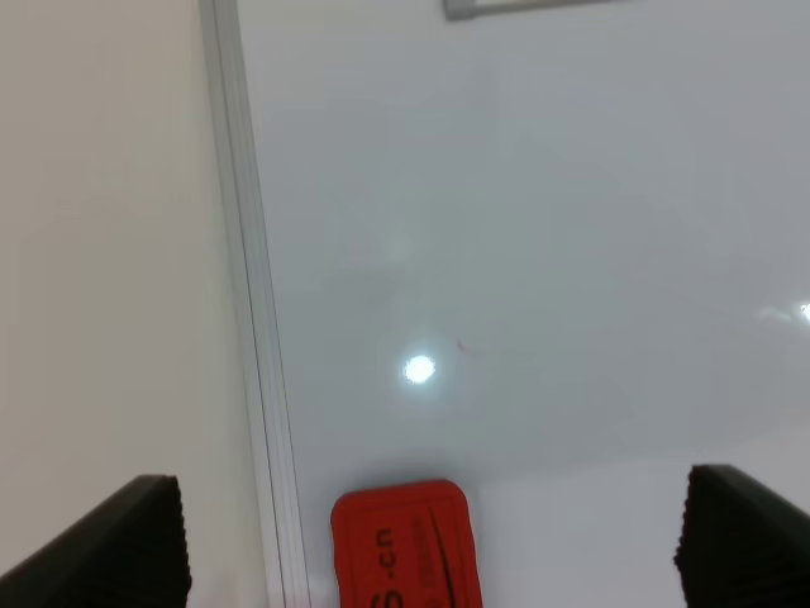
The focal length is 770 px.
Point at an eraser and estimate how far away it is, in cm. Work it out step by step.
Pixel: (405, 549)
Endpoints: (334, 559), (474, 541)
Apparent size = sqrt((474 - 334)**2 + (559 - 541)**2) = 141 px
Actual size ~ 5.6 cm
Distance = focal length * actual size / apparent size = 770 * 5.6 / 141 = 30.6 cm
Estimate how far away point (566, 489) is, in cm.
33.5
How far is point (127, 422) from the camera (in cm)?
32.6
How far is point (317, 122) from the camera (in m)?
0.36
